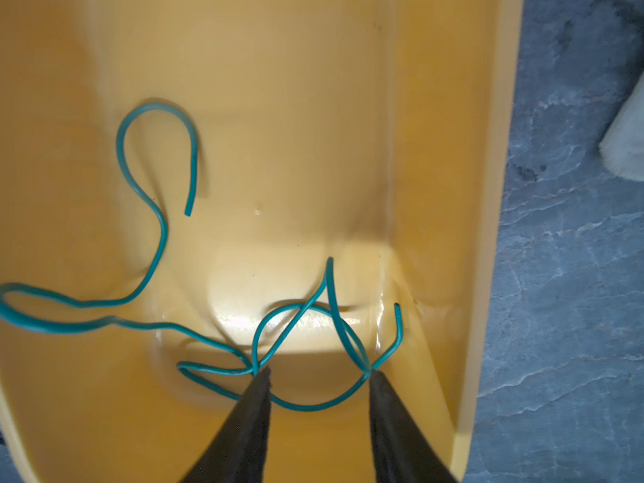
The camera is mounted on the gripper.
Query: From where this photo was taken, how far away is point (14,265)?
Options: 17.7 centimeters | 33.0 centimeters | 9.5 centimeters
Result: 9.5 centimeters
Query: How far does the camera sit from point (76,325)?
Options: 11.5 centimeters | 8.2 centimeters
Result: 11.5 centimeters
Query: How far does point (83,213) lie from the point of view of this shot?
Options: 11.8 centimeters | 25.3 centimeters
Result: 11.8 centimeters
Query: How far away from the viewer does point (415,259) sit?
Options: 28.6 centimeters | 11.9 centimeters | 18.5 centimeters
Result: 11.9 centimeters
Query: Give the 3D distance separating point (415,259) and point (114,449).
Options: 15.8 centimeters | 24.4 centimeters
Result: 15.8 centimeters
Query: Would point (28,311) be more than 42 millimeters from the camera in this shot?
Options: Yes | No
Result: Yes
